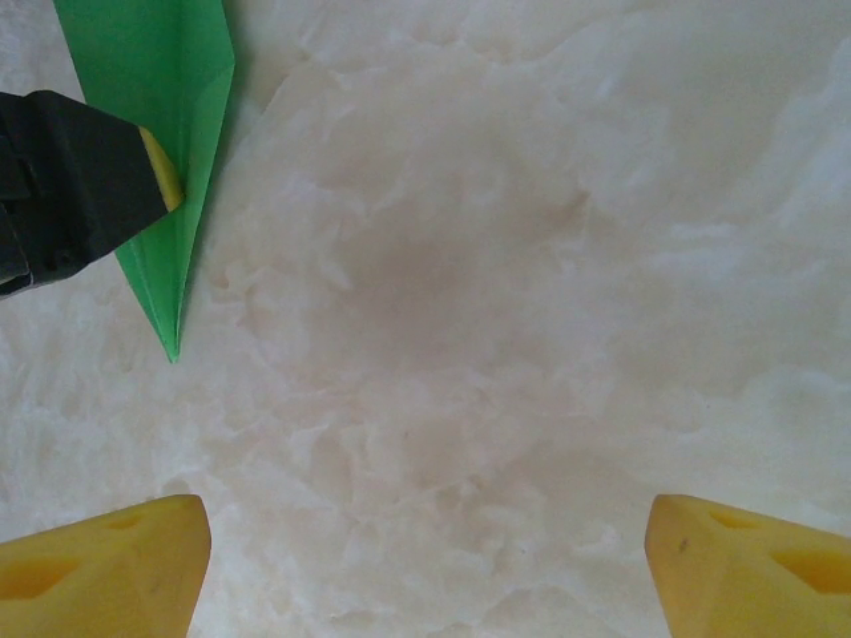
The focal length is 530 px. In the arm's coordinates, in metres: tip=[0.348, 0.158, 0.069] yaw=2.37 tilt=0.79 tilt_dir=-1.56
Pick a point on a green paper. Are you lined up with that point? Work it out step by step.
Green paper: pixel (152, 59)
Spot straight below the gripper: (553, 468)
Error right in the image ≈ -0.181 m
Error up in the image ≈ 0.170 m
Image right, in the arm's axes = (cos(yaw), sin(yaw)) = (cos(2.37), sin(2.37)) = (-0.717, 0.697)
Image up, in the arm's axes = (-sin(yaw), cos(yaw)) = (-0.697, -0.717)
Move = error right × image right + error up × image up = -0.181 × (-0.717, 0.697) + 0.170 × (-0.697, -0.717) = (0.011, -0.248) m
Goal = tip + move = (0.348, 0.158) + (0.011, -0.248) = (0.359, -0.090) m
Length of the move = √(0.011² + (-0.248)²) = 0.248 m
Lined up (within 0.02 m)? 0.248 ≥ 0.02, so no
